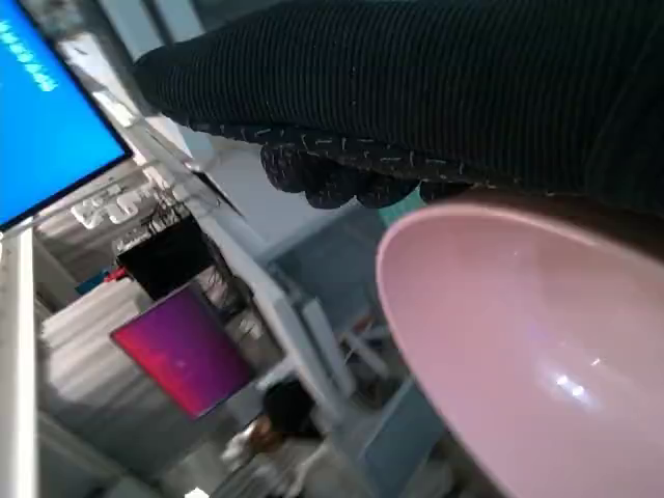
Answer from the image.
Comparing the spot at <614, 426> and the spot at <464, 392>, the smaller distance from the camera belongs to the spot at <614, 426>.
Judging by eye, the spot at <489, 354> is 0.171 m from the camera.
The spot at <618, 451> has a depth from the camera of 0.145 m.
